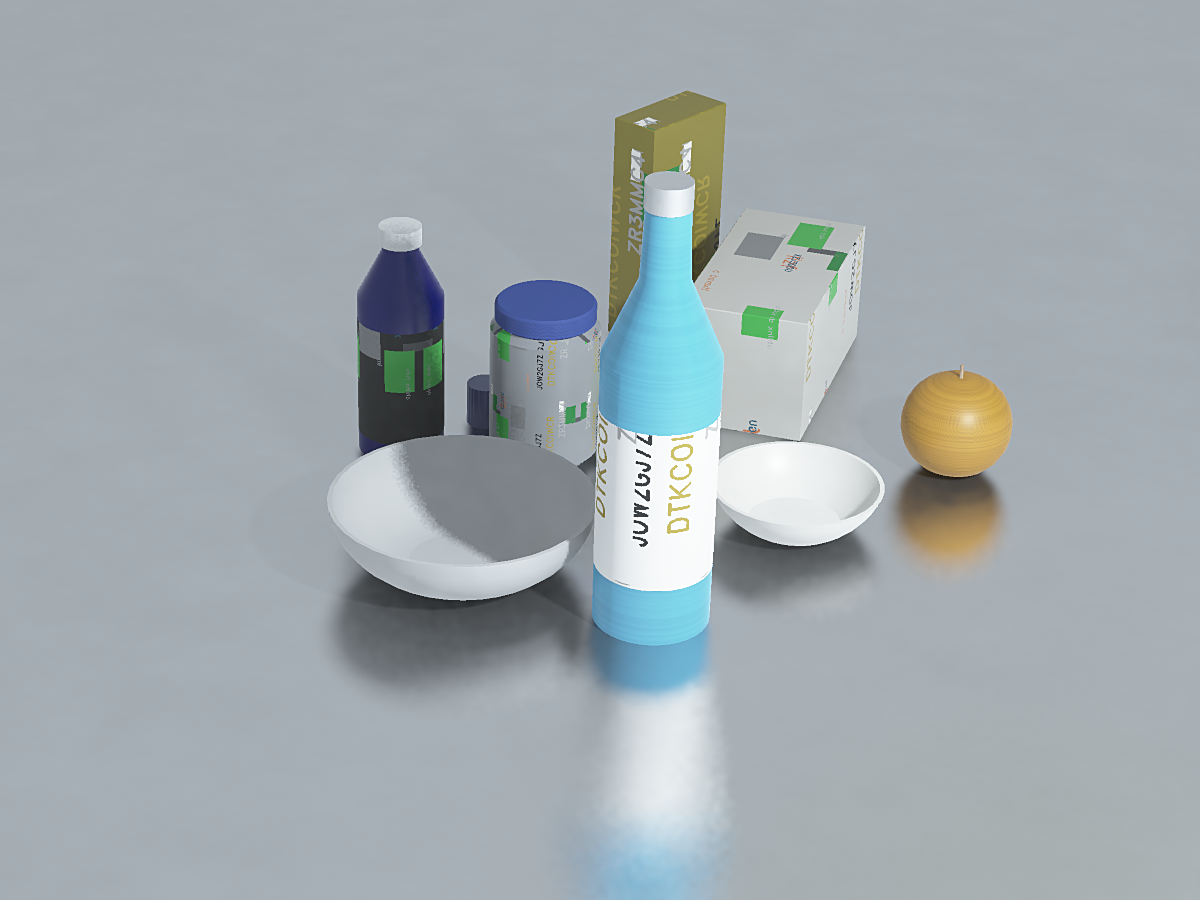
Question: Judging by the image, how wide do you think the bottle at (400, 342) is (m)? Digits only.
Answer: 0.06

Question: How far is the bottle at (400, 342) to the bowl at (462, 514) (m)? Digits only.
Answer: 0.13

